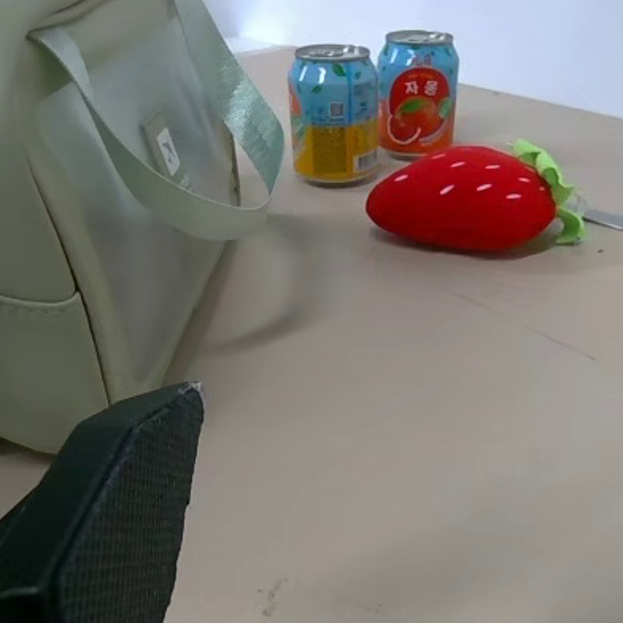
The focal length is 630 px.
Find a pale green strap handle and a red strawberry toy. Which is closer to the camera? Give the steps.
Pale green strap handle: pixel (197, 216), depth ≈ 22.2 cm
Red strawberry toy: pixel (466, 197), depth ≈ 33.9 cm
Comparison: 22.2 < 33.9
Closer to the camera: pale green strap handle
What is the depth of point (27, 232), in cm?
17.2
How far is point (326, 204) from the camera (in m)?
0.41
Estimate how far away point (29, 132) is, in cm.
16.5
